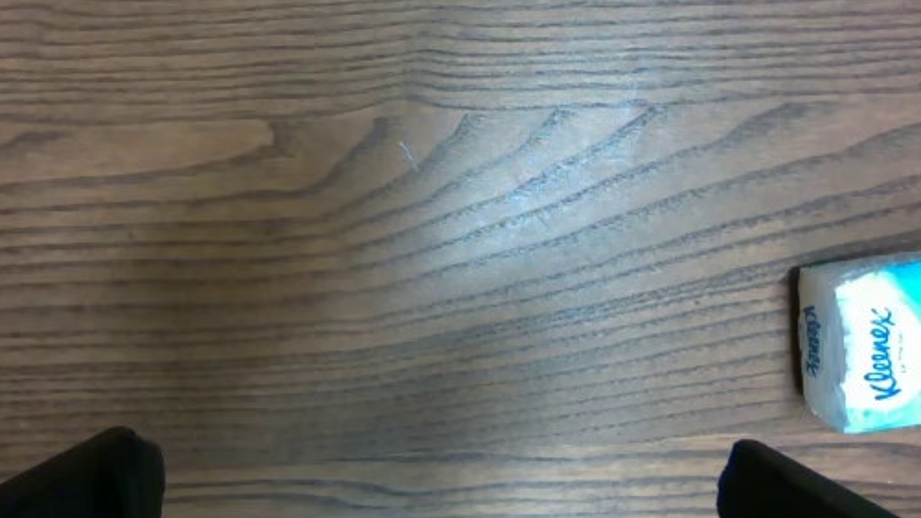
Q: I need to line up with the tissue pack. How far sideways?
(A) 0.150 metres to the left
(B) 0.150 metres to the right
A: B
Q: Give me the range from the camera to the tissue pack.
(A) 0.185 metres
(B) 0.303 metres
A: A
